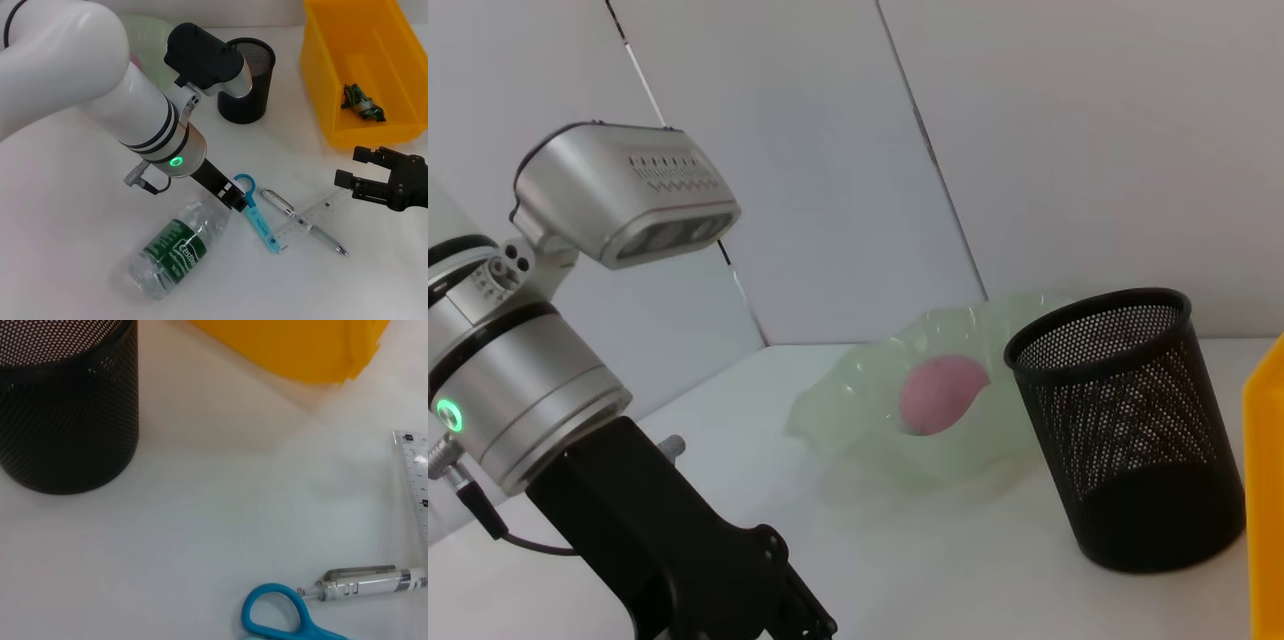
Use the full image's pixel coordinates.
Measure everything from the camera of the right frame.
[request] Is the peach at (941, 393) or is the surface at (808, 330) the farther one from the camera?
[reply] The surface at (808, 330).
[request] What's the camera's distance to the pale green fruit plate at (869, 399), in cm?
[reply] 60.2 cm.
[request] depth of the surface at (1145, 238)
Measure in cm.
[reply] 54.5 cm.
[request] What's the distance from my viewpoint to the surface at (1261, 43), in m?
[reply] 0.437 m.
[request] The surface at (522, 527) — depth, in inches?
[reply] 29.0 in.
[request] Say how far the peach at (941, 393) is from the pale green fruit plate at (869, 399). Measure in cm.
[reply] 7.8 cm.
